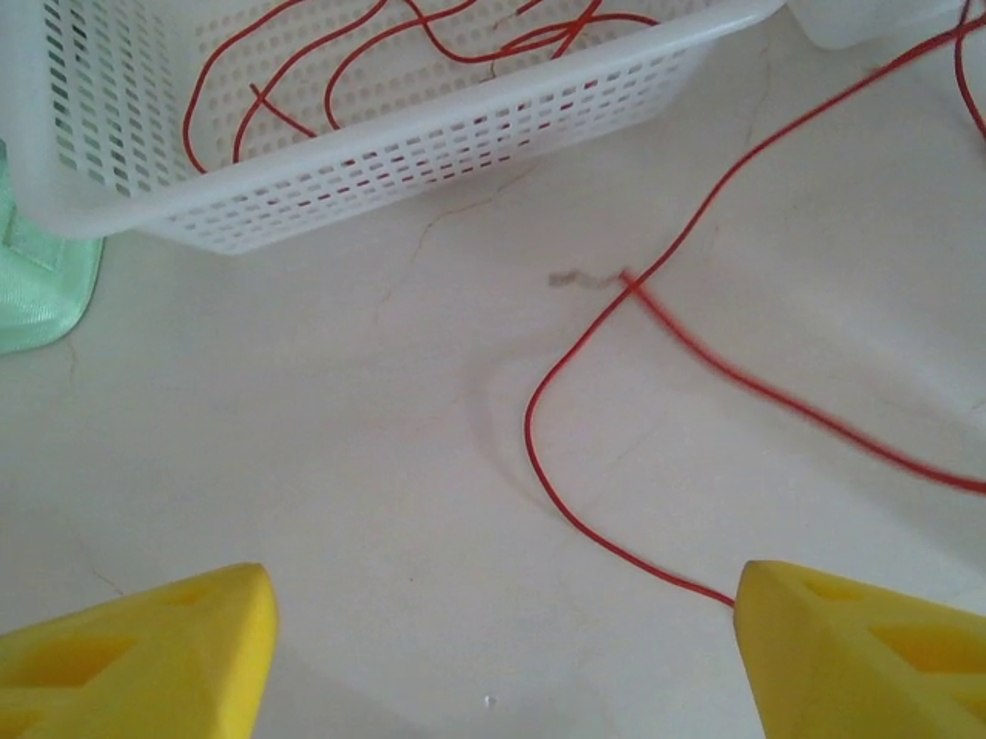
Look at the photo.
Operator: Which side of the fingers is the perforated white basket at 97,73 on, and how far over in millimeters? No need to be exact. Digits only. Use signs: + is right.
Robot: -212
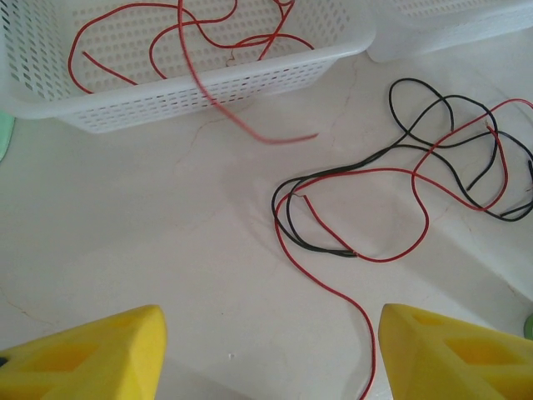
Operator: Which side of the fingers is the basket at 42,28 on, and how far over in millimeters? No need to be exact. Digits only. Count right as positive.
Robot: -243
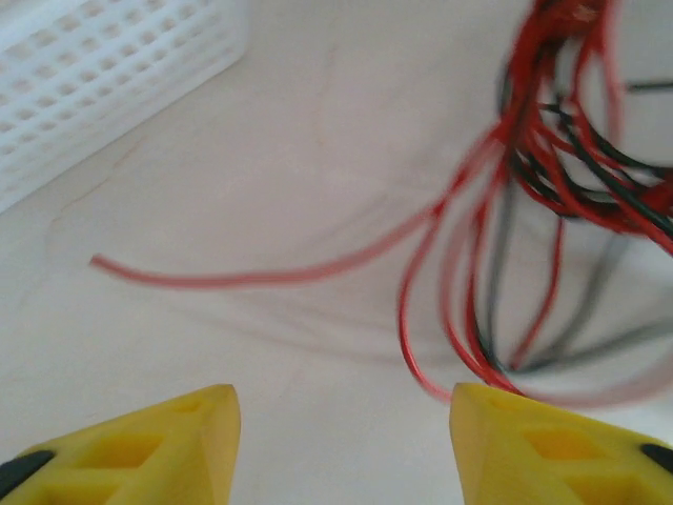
Operator: Which side of the fingers is the perforated white basket at 92,67 on, and how far over in millimeters? No need to be exact. Digits only. Use signs: + is right.
Robot: -108
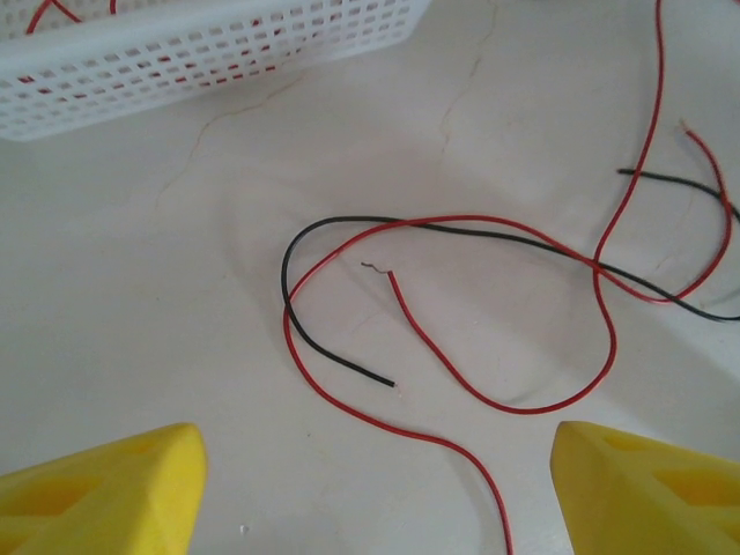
Operator: Which side of the fingers is the perforated white basket at 71,75 on, and how far over in millimeters? No need to be exact. Digits only. Use signs: + is right.
Robot: -149
